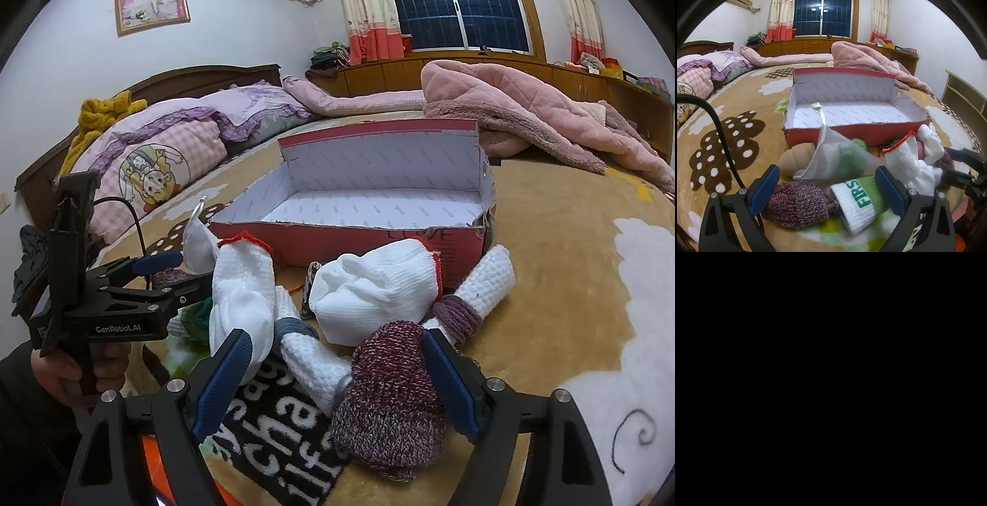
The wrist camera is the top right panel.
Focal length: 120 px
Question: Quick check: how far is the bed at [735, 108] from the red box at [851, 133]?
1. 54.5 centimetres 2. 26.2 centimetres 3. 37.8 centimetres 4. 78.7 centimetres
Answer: 3

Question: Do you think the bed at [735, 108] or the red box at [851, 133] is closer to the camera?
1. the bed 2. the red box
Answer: 2

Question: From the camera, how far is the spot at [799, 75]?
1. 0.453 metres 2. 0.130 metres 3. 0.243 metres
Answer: 3

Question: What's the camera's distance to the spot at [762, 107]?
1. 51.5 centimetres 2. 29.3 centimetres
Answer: 2

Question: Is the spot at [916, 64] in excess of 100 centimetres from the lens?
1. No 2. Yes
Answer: 2

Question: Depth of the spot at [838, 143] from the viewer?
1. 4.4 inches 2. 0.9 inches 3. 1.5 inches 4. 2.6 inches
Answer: 1

